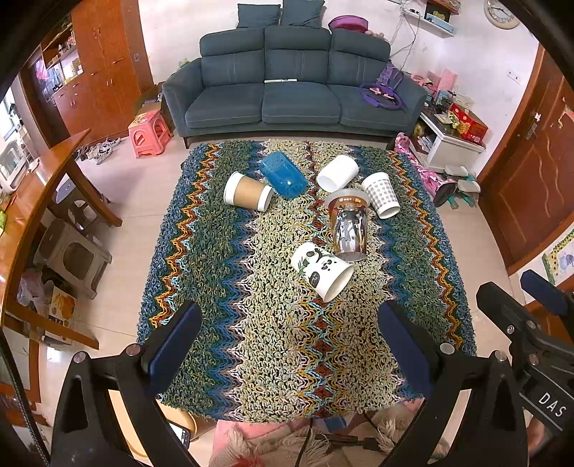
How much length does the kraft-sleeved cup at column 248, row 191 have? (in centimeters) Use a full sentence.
Measured end to end, the kraft-sleeved cup at column 248, row 191 is approximately 9.2 cm.
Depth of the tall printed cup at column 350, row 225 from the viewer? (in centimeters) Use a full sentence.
The z-distance from the camera to the tall printed cup at column 350, row 225 is 35.8 cm.
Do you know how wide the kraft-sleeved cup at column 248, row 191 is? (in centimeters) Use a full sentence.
The kraft-sleeved cup at column 248, row 191 has a width of 5.9 cm.
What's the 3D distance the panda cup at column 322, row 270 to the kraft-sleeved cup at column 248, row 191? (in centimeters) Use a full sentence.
A string stretched from the panda cup at column 322, row 270 to the kraft-sleeved cup at column 248, row 191 would measure 20.5 cm.
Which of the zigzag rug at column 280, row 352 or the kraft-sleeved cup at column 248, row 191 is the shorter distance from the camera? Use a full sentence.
Of the zigzag rug at column 280, row 352 and the kraft-sleeved cup at column 248, row 191, the shallower in depth is the zigzag rug.
